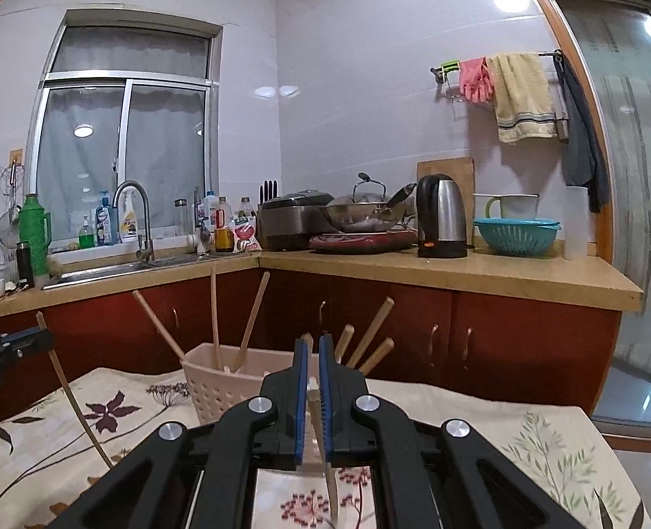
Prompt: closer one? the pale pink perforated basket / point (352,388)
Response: point (352,388)

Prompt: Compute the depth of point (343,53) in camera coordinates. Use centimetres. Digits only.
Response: 131

